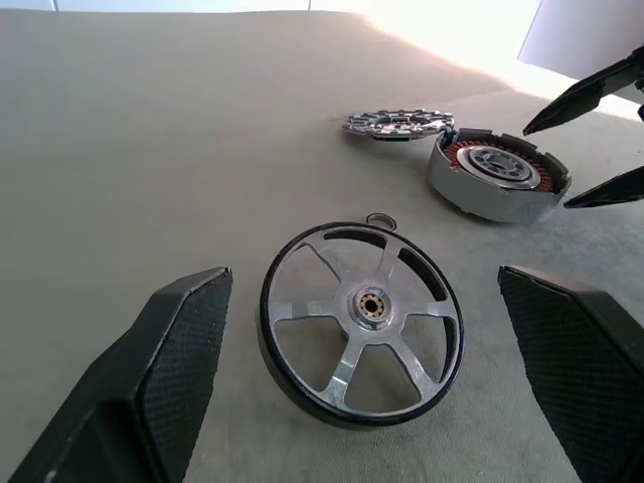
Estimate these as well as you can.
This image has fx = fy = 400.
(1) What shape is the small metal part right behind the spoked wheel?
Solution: It's a ring.
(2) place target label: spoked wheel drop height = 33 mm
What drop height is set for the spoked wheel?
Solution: 33 mm
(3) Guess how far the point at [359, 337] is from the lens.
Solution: Roughly 13.2 cm
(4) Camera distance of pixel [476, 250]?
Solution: Roughly 21.9 cm
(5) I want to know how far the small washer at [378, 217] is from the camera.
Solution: Roughly 23.0 cm
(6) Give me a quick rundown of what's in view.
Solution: A spoked metal wheel with a dark rim lies on a grey-beige surface, with a small metal ring just behind it. Further back are a round housing with copper-coloured windings inside and a flat silver disc-like part. Black gripper jaws show at the lower left and right, and two dark pointed tips reach in from the right edge.
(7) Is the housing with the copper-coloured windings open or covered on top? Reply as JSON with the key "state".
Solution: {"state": "open"}
